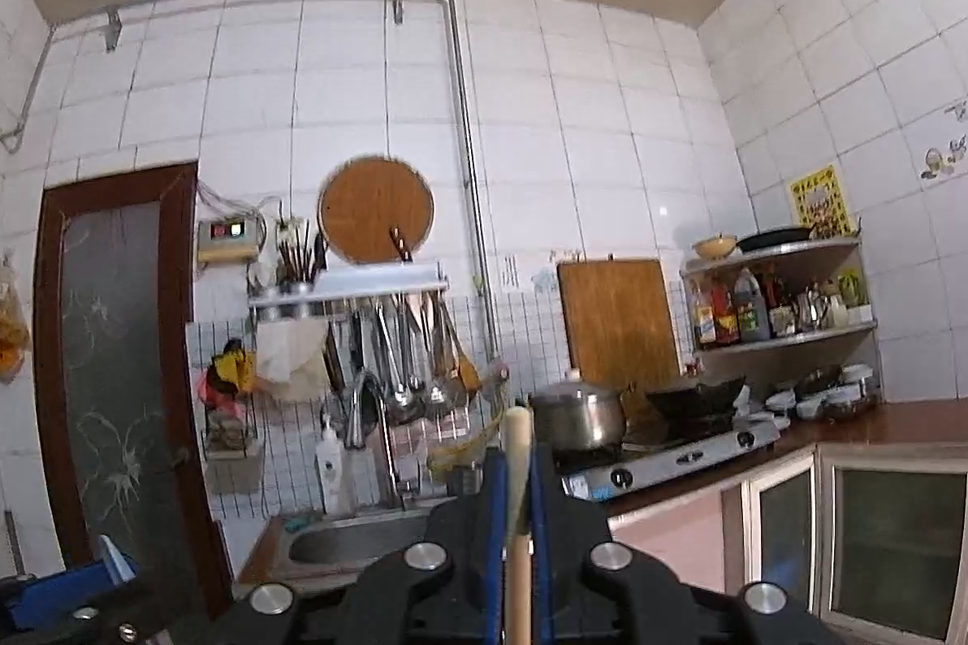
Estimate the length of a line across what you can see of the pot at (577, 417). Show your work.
Real size ≈ 21.0 cm
Edges: (569, 373), (585, 451)
Size in the image = √((585 − 569)² + (451 − 373)²) = 80 px
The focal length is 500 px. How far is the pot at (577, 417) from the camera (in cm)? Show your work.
Distance from the camera = focal length × real size ÷ size in the image = 500 × 21.0 ÷ 80 = 131.2 cm
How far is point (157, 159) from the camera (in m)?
1.29
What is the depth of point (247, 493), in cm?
127.7
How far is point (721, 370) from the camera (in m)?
1.83
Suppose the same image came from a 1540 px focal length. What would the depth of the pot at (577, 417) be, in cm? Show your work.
Distance from the camera = focal length × real size ÷ size in the image = 1540 × 21.0 ÷ 80 = 404.2 cm
